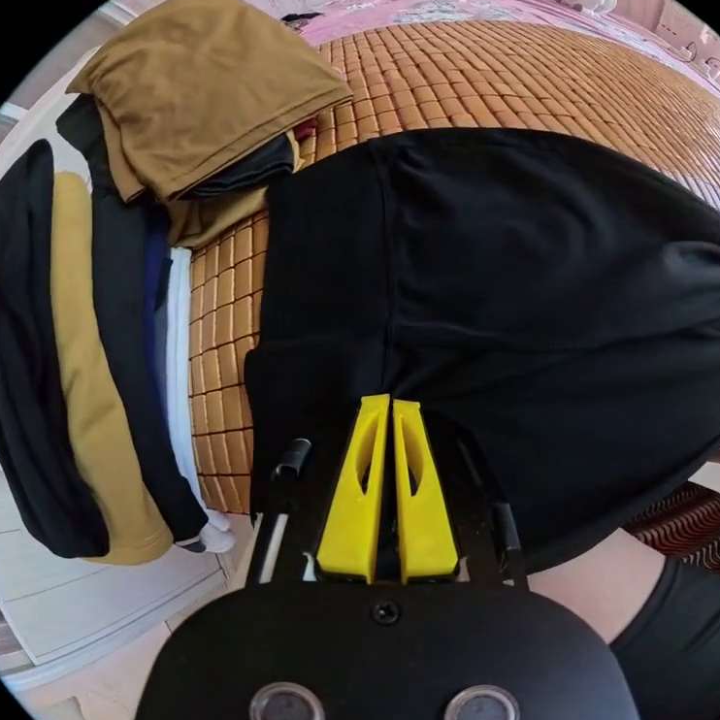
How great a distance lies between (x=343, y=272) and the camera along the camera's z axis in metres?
0.21

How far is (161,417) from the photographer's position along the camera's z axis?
205mm

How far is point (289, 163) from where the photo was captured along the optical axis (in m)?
0.23

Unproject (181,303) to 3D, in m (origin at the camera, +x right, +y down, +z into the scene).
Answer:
(-0.201, -0.068, 0.274)

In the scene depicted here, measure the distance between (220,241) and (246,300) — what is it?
100 millimetres

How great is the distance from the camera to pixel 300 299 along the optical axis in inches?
8.77

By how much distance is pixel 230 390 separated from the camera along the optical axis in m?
0.25

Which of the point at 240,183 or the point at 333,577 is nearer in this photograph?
the point at 333,577

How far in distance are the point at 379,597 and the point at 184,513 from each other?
242 mm

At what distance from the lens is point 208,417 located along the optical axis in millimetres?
252

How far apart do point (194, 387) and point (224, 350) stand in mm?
58

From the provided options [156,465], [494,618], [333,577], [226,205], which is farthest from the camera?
[226,205]

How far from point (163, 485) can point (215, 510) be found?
8.5 centimetres

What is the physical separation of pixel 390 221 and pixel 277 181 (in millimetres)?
137

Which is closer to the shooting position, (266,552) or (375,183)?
(266,552)

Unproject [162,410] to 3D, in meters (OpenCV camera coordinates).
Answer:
(-0.184, 0.040, 0.216)

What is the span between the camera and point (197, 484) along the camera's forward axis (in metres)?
0.25

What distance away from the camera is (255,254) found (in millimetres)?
261

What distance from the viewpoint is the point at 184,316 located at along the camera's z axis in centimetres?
27.7

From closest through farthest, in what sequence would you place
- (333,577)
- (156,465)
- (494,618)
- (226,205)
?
1. (494,618)
2. (333,577)
3. (156,465)
4. (226,205)

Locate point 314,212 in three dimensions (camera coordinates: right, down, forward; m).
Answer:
(-0.043, -0.134, 0.232)

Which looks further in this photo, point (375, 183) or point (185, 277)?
point (185, 277)

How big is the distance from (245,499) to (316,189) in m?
0.30
